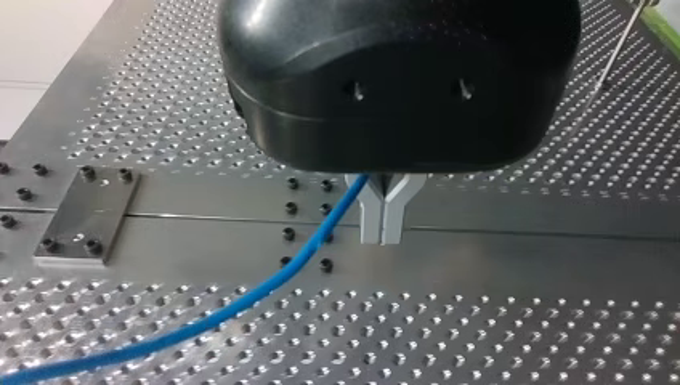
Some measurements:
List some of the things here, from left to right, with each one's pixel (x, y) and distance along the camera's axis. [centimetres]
black screw: [7, 222], 36.4 cm
black screw: [23, 193], 39.1 cm
black screw: [47, 244], 35.2 cm
metal plate: [84, 230], 36.6 cm
black screw: [87, 172], 40.3 cm
black screw: [92, 246], 35.2 cm
black screw: [125, 175], 40.6 cm
black screw: [326, 263], 37.1 cm

